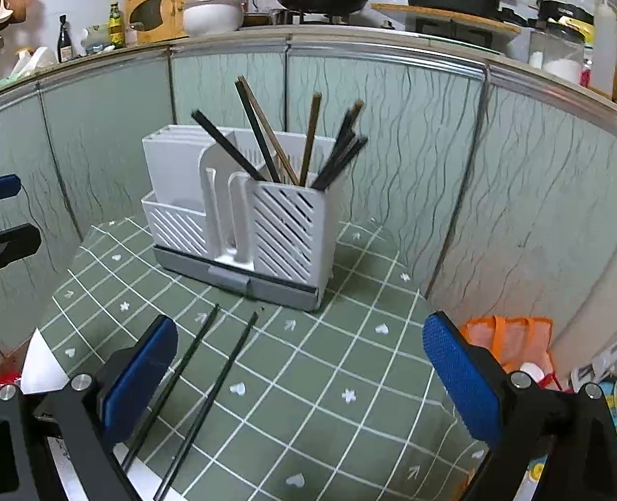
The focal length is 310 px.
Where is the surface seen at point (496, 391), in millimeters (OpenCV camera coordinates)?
(51, 38, 65)

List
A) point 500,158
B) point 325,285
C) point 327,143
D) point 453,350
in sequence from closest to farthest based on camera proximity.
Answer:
point 453,350 < point 327,143 < point 325,285 < point 500,158

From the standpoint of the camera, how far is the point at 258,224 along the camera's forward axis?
1.020 ft

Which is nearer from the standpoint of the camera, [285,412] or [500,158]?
[285,412]

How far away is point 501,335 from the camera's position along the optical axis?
20.59 inches

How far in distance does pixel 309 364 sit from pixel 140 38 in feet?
4.486

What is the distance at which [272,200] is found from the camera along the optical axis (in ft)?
0.939

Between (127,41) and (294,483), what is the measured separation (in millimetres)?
1503

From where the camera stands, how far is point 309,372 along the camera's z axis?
301 millimetres

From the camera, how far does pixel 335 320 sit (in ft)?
1.178

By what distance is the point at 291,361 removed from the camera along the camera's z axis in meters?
0.311

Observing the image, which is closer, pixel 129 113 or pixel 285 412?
pixel 285 412

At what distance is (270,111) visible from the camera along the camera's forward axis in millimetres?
724

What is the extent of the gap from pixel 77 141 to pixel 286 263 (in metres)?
0.743

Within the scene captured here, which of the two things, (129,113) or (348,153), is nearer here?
(348,153)

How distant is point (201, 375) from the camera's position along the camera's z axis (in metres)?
0.287

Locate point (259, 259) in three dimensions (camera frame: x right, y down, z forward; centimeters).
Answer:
(-5.5, 1.0, 34.3)

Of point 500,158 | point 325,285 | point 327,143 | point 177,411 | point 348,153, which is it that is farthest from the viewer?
point 500,158

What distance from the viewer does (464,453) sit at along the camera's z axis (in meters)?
0.253

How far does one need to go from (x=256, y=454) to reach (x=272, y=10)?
125.0 centimetres

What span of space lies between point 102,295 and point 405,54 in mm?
679

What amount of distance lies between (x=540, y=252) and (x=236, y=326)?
2.118 feet

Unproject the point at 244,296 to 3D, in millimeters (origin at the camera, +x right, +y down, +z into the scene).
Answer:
(-81, 59, 379)
